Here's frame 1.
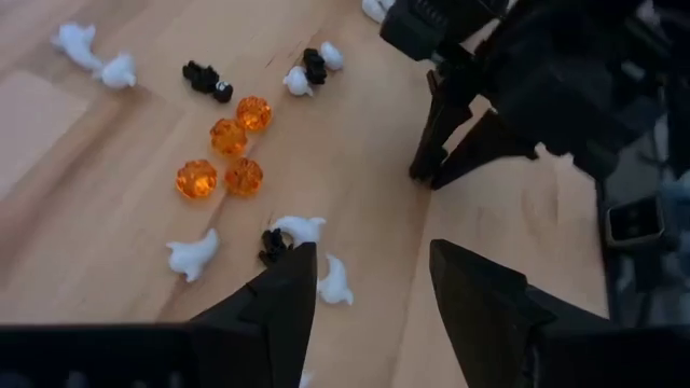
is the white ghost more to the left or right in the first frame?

left

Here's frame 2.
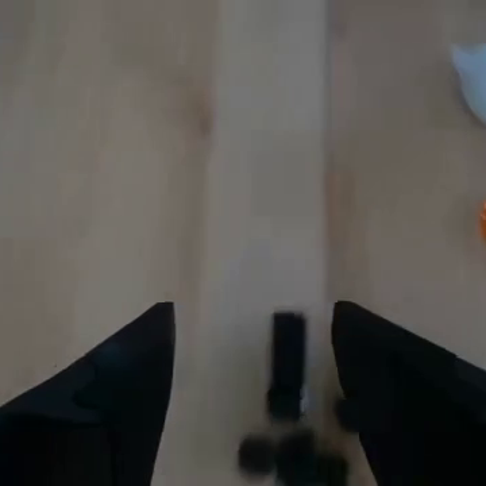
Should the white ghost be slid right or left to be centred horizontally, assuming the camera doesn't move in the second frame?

left

